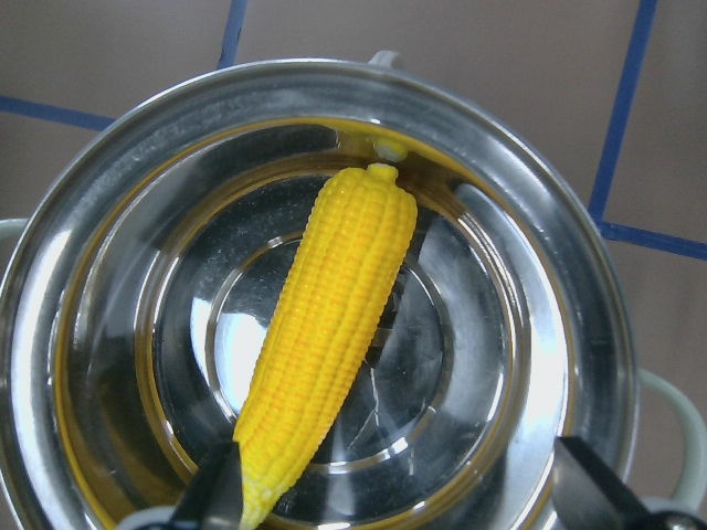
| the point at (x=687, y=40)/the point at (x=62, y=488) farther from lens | The point at (x=687, y=40). |
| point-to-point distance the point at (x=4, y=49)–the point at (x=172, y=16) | 0.11 m. |
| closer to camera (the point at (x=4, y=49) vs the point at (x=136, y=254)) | The point at (x=136, y=254). |
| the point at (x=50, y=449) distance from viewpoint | 0.19 m. |
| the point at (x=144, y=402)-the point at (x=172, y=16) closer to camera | The point at (x=144, y=402). |
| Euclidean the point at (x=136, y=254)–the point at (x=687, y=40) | 0.33 m. |
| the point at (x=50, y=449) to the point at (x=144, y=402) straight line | 0.06 m. |
